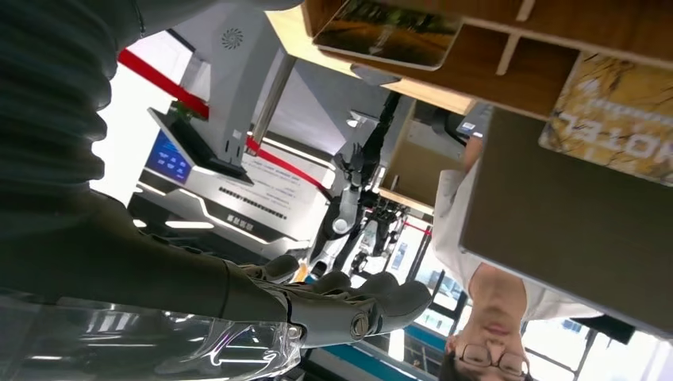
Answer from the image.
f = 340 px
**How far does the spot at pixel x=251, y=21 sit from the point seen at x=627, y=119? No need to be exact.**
Best guess: 149 cm.

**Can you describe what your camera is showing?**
The view is upside down and shows a grey robotic hand near a clear plastic object, a person with glasses beside a desk, and other robotic equipment in a bright room with large windows.

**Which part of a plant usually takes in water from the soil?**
The roots

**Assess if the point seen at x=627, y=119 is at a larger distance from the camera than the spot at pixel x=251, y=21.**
No.

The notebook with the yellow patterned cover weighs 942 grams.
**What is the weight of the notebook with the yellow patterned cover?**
942 grams

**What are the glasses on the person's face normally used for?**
Helping someone see clearly

